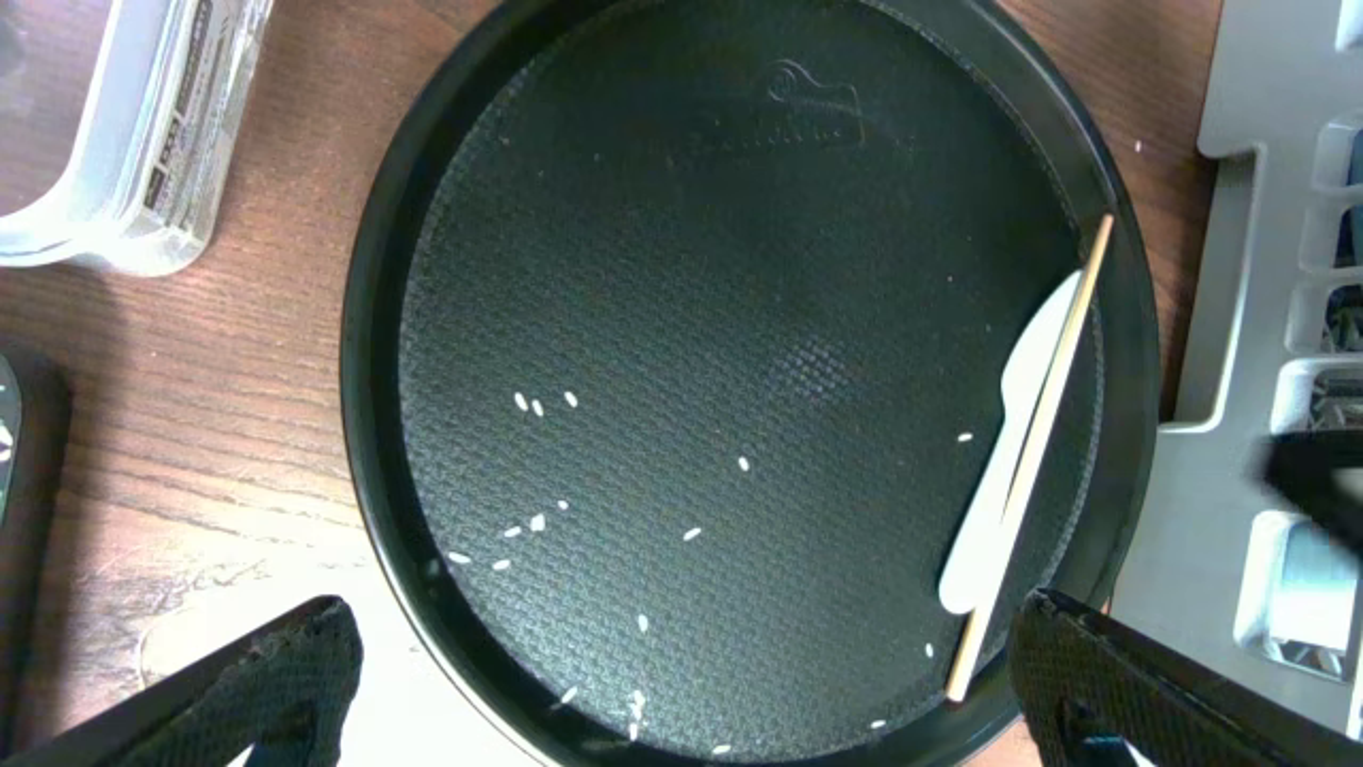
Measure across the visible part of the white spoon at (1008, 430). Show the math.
Actual size: about 15.5 cm
Endpoints: (952, 609), (1050, 297)
Size in pixels = sqrt((1050 - 952)^2 + (609 - 297)^2) = 327 px
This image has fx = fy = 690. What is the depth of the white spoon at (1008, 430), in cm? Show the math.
Distance from the camera = focal length * actual size / size in pixels = 690 * 15.5 / 327 = 32.7 cm
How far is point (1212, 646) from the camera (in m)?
0.312
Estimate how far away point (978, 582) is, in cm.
31.3
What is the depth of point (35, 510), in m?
0.200
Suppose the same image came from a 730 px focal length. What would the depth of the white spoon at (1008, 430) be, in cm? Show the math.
Distance from the camera = focal length * actual size / size in pixels = 730 * 15.5 / 327 = 34.6 cm
